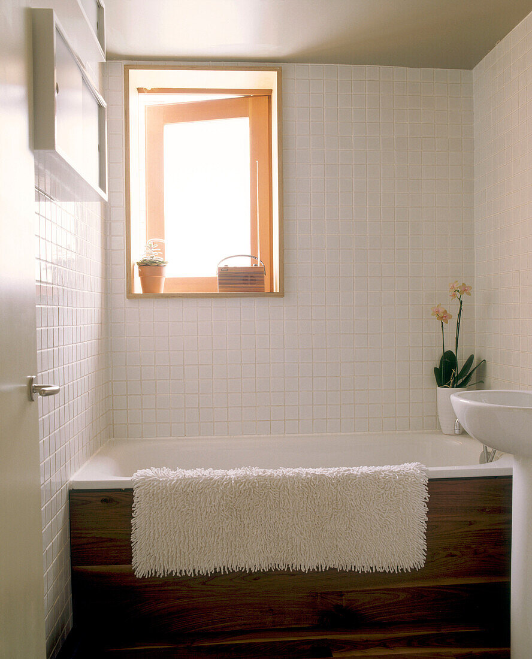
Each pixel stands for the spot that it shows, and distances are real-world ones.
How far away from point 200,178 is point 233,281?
0.66 meters

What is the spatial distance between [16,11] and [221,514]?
1.50 meters

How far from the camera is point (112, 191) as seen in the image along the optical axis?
2459 millimetres

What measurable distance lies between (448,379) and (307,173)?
124 cm

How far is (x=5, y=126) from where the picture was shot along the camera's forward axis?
1026 mm

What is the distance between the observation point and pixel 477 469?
73.4 inches

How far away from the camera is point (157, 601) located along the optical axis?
5.73 feet

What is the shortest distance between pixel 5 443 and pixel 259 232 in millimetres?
1953

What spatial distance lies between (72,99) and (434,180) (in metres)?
1.82

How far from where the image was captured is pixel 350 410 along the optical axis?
257 centimetres

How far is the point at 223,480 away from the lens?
1747 millimetres

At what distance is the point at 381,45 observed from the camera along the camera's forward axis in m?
2.33

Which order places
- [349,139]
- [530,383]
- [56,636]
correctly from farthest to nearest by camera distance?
[349,139] → [530,383] → [56,636]

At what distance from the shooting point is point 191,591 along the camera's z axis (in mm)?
1744

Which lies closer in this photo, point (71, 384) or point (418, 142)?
point (71, 384)

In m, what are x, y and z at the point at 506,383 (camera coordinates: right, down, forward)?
(1.09, 0.24, 2.32)

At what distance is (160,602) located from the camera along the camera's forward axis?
175 cm

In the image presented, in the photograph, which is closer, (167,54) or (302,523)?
(302,523)

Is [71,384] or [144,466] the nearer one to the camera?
[71,384]

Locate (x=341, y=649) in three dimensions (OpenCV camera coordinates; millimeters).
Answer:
(256, 1087, 1735)

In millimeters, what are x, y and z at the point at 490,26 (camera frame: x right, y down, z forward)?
(953, -1289, 2168)

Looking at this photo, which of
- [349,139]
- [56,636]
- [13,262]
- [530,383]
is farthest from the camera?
[349,139]

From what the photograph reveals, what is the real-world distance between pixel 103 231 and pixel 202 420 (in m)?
1.03
